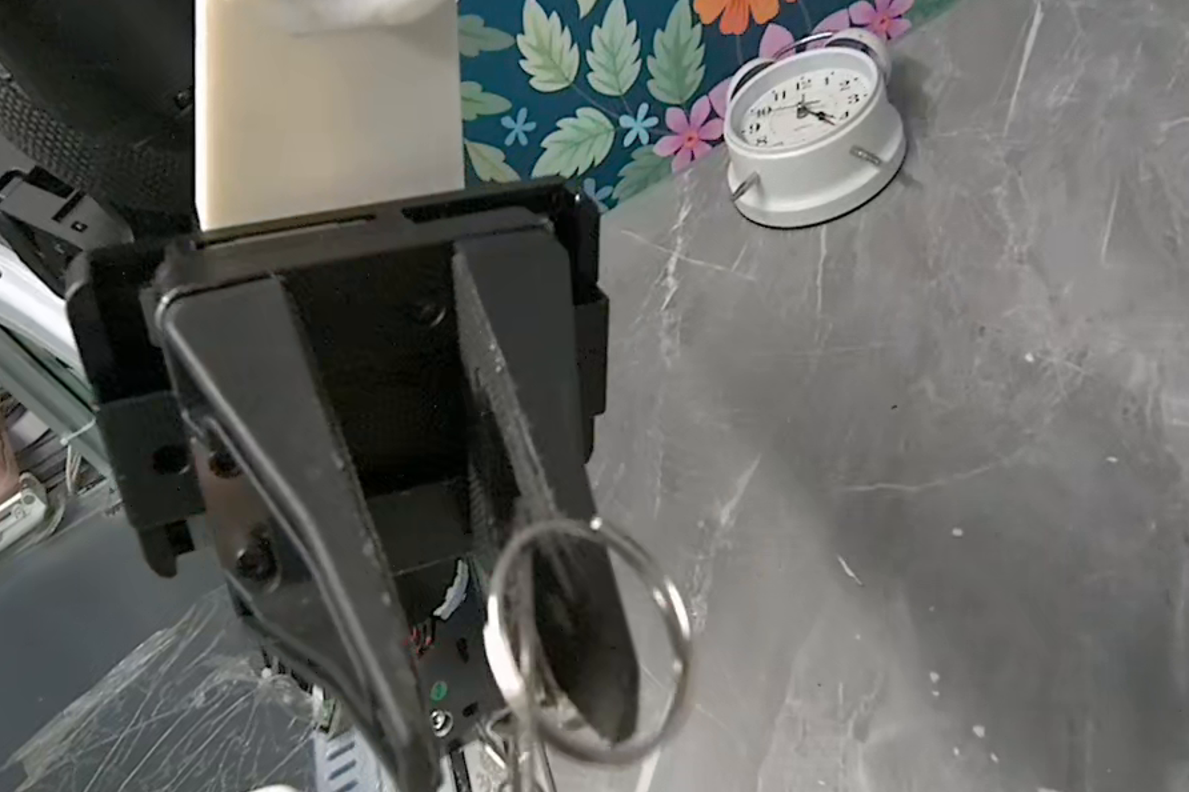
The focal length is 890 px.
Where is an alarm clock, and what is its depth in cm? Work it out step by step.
Location: (812, 116)
Endpoints: (791, 47), (831, 219)
Apparent size = sqrt((831 - 791)**2 + (219 - 47)**2) = 177 px
Real size ~ 12.2 cm
Distance from the camera = focal length * real size / apparent size = 890 * 12.2 / 177 = 61.3 cm
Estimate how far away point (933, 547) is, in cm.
42.2
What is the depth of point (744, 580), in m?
0.456
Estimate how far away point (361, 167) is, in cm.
17.3
